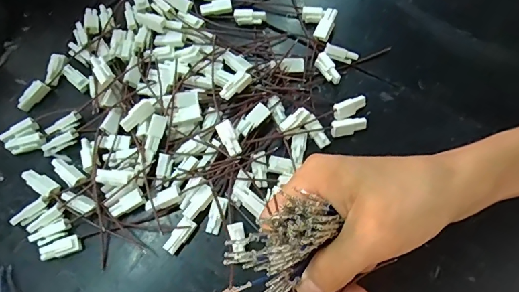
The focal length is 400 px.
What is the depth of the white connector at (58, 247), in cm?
26.5
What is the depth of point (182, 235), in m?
0.262
